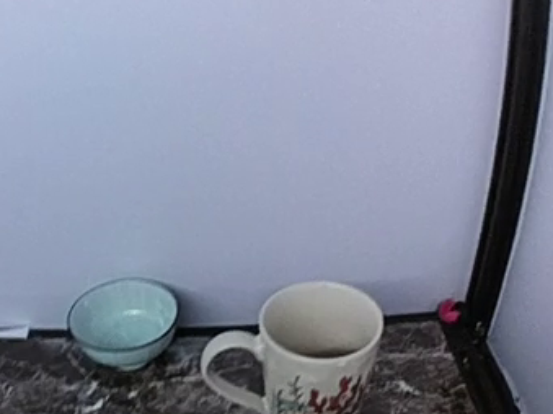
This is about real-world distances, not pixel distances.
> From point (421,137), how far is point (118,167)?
30.2 cm
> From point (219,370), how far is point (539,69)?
43.3 cm
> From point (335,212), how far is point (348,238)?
3.6 cm
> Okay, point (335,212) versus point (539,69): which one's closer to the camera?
point (539,69)
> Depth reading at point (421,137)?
54.7 cm
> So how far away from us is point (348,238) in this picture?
59.3 cm
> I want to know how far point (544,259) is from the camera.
52.7 cm
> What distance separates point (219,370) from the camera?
54.6 cm
